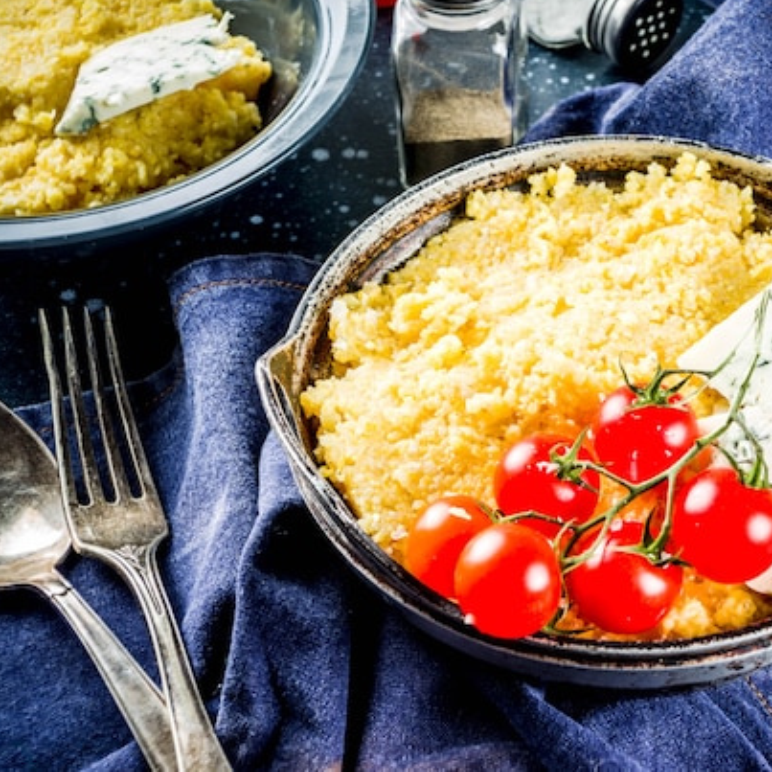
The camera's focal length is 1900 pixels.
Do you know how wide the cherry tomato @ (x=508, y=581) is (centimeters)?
Roughly 3.1 cm.
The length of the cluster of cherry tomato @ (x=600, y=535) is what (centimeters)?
10.2 cm end to end.
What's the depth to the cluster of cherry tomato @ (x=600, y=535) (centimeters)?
52.0 cm.
